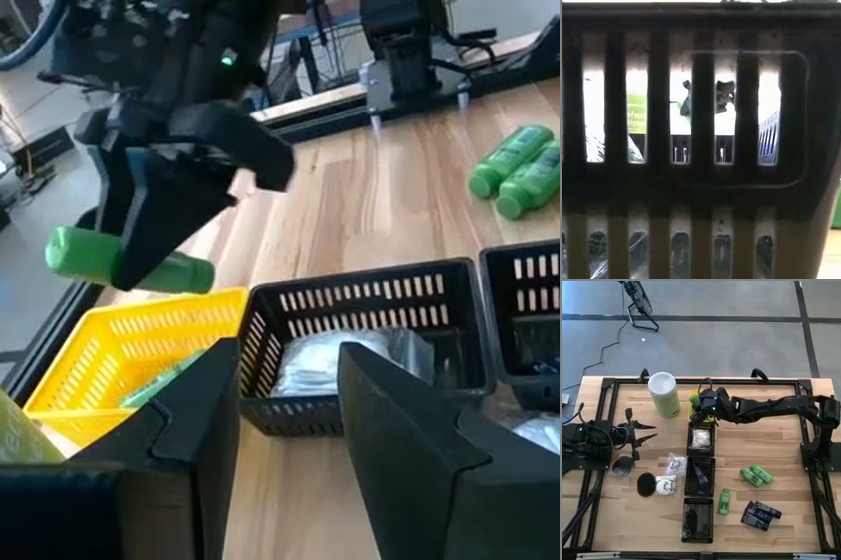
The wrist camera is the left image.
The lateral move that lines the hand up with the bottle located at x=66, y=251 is 10.2 cm to the left.
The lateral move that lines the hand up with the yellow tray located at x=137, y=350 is 10.5 cm to the left.
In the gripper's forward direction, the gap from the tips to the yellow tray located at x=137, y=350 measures 28.8 cm.
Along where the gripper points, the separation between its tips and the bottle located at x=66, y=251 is 14.8 cm.
